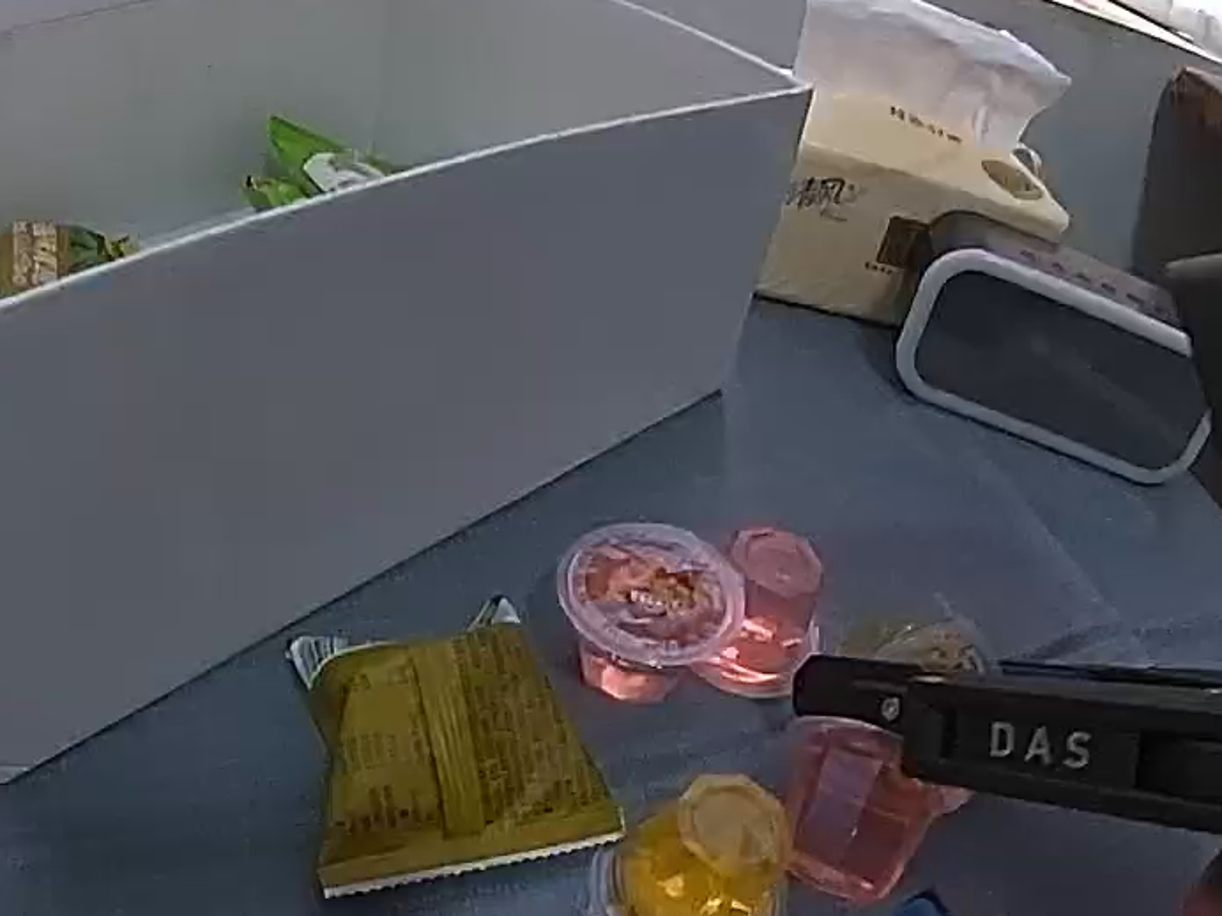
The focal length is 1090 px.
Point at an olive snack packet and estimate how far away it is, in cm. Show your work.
Location: (457, 754)
Opposite edges: (428, 635), (472, 870)
Size in pixels = √((472 - 428)² + (870 - 635)²) = 239 px
Physical size ≈ 5.3 cm
Distance from the camera = focal length × physical size / size in pixels = 1090 × 5.3 / 239 = 24.2 cm
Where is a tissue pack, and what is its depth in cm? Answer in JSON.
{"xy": [908, 152], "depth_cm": 39.5}
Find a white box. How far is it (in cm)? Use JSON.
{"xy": [289, 418], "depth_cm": 23.3}
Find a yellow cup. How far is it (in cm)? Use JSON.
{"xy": [704, 869], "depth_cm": 22.3}
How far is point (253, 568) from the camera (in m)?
0.258
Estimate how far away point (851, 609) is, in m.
0.317
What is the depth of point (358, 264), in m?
0.218
